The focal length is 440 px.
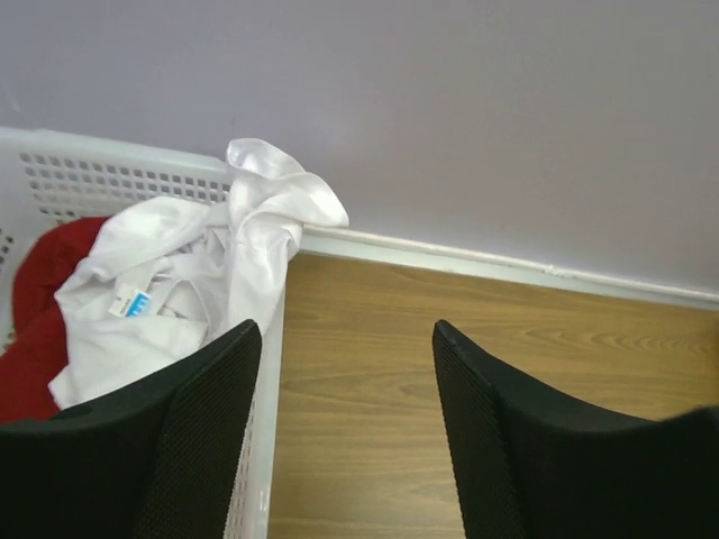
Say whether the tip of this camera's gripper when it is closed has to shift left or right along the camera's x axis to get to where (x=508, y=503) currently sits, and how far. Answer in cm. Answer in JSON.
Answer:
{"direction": "right", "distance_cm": 3.1}

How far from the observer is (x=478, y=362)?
0.10 metres

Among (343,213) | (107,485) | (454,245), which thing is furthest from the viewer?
(454,245)

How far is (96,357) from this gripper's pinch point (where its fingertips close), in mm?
233

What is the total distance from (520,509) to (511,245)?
0.50 m

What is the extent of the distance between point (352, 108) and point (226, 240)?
0.15 metres

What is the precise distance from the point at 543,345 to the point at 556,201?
168mm

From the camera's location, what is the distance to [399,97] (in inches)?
13.54

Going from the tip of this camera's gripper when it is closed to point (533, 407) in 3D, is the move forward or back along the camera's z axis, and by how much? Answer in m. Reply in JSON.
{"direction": "back", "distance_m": 0.073}

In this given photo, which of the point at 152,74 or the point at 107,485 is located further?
the point at 152,74

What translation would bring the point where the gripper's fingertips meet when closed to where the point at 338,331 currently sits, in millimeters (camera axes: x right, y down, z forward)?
(-18, 39, 301)

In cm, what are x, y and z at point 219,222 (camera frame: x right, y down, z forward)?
(-12.3, -4.5, 37.9)

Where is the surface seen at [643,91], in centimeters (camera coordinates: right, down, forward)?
(21.5, -14.1, 33.3)

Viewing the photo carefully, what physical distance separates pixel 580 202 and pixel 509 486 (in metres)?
0.45

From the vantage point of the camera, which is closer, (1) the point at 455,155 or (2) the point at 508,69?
(2) the point at 508,69

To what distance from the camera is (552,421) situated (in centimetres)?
6.5

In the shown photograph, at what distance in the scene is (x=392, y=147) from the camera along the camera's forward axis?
39.4 centimetres

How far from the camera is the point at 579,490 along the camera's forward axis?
0.05m

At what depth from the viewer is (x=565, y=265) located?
1.882 feet

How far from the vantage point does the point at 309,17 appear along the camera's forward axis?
0.945 feet

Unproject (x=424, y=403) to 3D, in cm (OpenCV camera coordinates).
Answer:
(6.2, 12.9, 44.0)

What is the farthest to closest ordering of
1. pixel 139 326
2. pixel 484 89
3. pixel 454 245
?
pixel 454 245
pixel 484 89
pixel 139 326

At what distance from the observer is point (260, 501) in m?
0.27

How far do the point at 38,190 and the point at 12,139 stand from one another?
0.156ft

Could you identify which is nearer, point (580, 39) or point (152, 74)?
point (580, 39)

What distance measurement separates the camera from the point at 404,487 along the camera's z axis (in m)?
0.40

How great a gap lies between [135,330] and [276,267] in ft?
0.36
